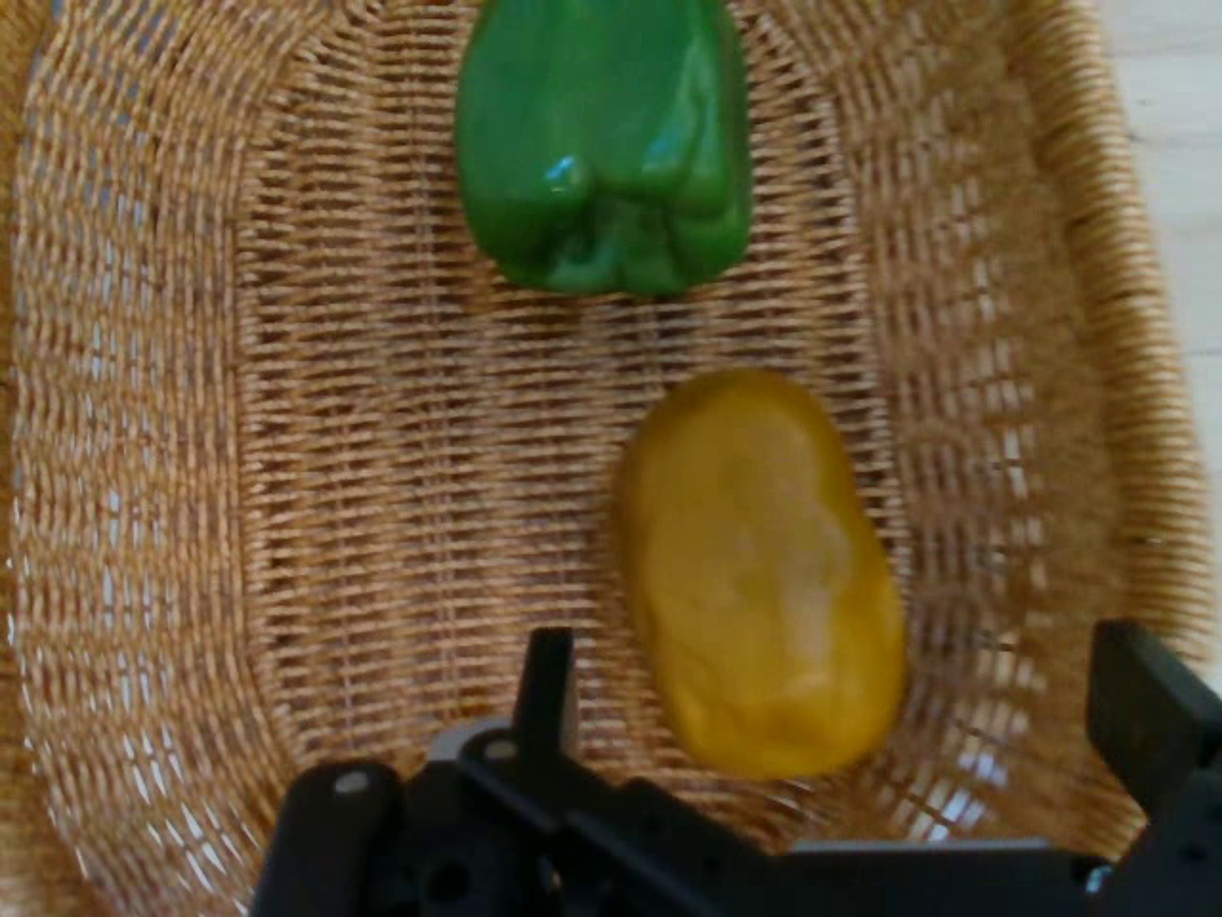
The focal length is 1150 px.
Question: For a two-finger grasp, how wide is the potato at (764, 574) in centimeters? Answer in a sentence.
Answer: The breadth of the potato at (764, 574) is about 5.6cm.

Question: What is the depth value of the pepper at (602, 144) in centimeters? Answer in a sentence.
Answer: Measured from the camera, the pepper at (602, 144) is 25.6cm away.

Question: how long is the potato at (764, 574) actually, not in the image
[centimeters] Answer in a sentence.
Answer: Along its longest axis, the potato at (764, 574) measures 9.1cm.

